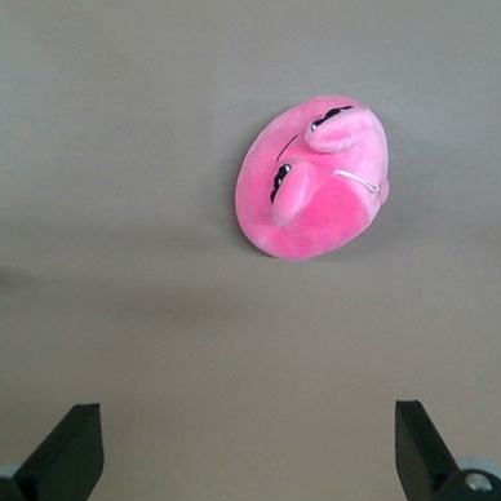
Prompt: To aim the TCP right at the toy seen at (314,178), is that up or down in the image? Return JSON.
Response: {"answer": "up"}

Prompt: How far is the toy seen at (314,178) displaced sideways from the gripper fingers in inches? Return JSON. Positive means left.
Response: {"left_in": -1.7}

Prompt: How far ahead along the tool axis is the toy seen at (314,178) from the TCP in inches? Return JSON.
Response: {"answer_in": 12.0}

